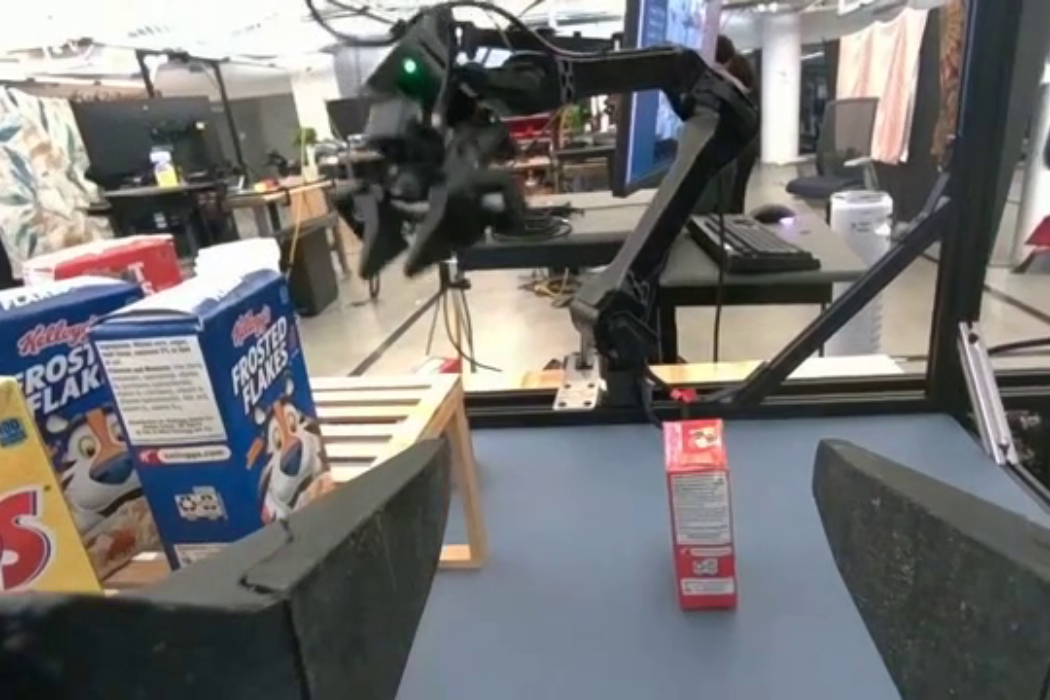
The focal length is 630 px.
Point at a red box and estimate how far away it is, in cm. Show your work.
Pixel: (699, 483)
Edges: (692, 420), (709, 608)
Apparent size = √((709 − 692)² + (608 − 420)²) = 189 px
Actual size ≈ 13.3 cm
Depth = focal length × actual size ÷ apparent size = 630 × 13.3 ÷ 189 = 44.3 cm
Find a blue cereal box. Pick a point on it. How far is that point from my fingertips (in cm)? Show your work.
Where the fingertips would meet: pixel (635, 466), depth ≈ 11.0 cm
Blue cereal box: pixel (197, 349), depth ≈ 21.8 cm
Ahead = object depth − fingertip depth = 21.8 − 11.0 = 10.8 cm
Right of the fingertips ≈ -14.2 cm
Down from the fingertips ≈ -2.2 cm
Distance = √(ahead² + right² + down²) = √(10.8² + (-14.2)² + (-2.2)²) = 18.0 cm
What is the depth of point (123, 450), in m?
0.28
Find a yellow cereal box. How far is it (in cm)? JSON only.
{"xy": [16, 545], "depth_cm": 17.2}
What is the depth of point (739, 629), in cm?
43.2
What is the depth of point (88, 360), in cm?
26.4
